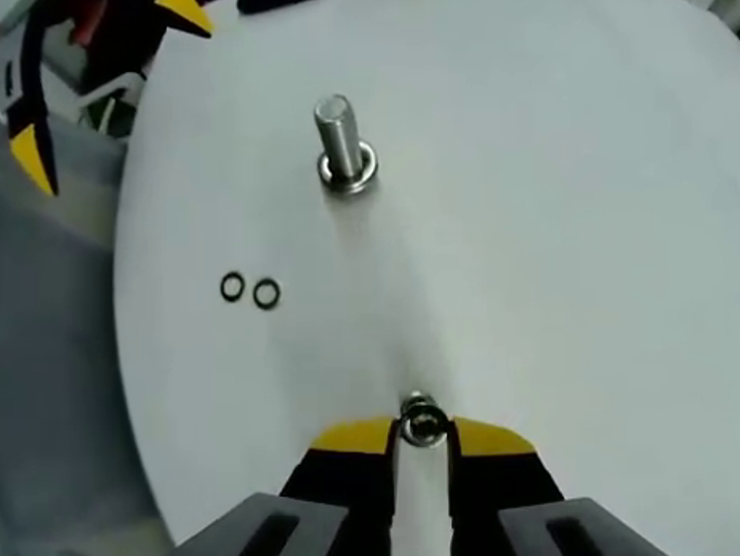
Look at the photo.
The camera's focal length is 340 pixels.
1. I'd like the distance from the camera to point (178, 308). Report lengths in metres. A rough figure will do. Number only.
0.20
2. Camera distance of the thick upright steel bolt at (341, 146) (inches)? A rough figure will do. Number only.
6
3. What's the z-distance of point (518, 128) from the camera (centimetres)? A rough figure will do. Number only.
21
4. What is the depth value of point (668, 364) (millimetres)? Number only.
155
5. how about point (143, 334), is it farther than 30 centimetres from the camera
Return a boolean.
False
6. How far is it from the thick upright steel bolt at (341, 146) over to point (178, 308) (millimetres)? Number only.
147
